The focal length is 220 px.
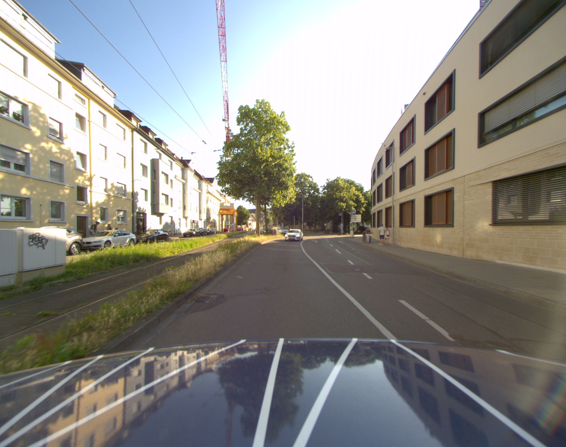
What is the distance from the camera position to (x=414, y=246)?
1534 centimetres

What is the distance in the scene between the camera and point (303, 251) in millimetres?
18659

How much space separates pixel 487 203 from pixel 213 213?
224ft

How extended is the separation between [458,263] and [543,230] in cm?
387

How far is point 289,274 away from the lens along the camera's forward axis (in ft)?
29.4

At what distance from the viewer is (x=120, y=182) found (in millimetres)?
23476

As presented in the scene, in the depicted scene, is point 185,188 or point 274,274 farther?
point 185,188

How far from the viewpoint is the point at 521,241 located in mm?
7794

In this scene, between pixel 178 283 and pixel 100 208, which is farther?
pixel 100 208

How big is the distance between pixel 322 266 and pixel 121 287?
8388 mm

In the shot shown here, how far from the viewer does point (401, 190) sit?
18.4 metres

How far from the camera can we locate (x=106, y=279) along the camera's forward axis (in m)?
7.21

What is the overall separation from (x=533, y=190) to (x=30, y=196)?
26.3 m

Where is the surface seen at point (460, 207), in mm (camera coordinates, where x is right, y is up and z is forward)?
(8647, 748, 10587)

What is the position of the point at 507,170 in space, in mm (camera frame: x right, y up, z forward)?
(8371, 1949, 8176)

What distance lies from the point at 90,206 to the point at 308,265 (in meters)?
20.5

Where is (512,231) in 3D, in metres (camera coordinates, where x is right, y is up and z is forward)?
(8.65, -0.32, 8.20)

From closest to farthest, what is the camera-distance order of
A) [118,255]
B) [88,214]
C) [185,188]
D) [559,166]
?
[559,166] → [118,255] → [88,214] → [185,188]

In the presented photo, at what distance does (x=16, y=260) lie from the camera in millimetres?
5395

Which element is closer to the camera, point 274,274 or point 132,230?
point 274,274

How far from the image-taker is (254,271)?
842cm

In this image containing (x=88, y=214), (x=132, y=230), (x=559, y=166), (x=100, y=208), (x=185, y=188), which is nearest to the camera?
(x=559, y=166)

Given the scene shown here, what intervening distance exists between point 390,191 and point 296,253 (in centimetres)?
1227
